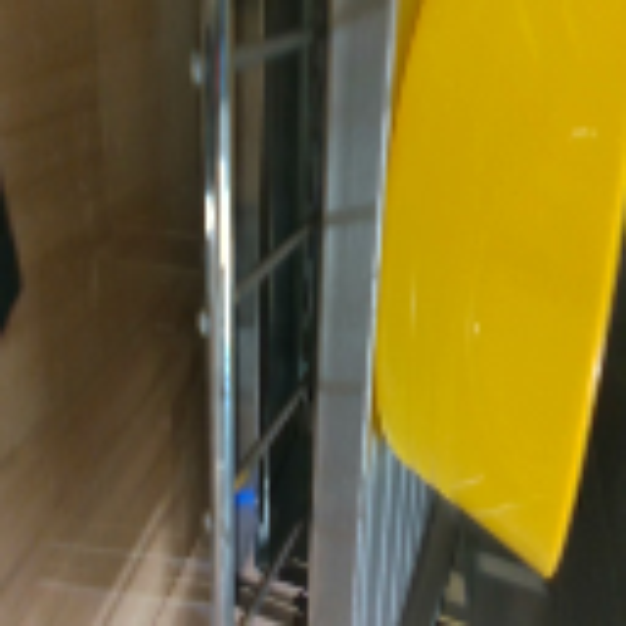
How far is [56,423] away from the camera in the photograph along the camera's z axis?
0.183 m

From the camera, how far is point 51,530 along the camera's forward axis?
184mm

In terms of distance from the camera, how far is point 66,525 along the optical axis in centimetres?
19.2

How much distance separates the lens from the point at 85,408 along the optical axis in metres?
0.196

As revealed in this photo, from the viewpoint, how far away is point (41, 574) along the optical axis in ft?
0.598
